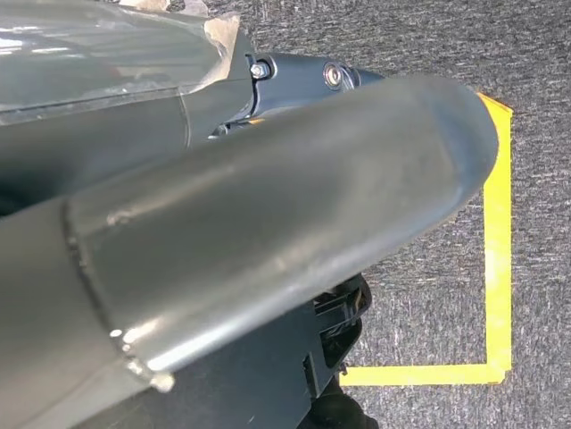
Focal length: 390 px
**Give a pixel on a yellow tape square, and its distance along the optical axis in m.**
[497, 268], 0.505 m

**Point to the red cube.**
There isn't a red cube in this view.

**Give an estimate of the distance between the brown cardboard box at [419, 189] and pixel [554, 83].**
I don't see the brown cardboard box anywhere in the frame.

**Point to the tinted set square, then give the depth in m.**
I can't answer that: there isn't a tinted set square in the photo.

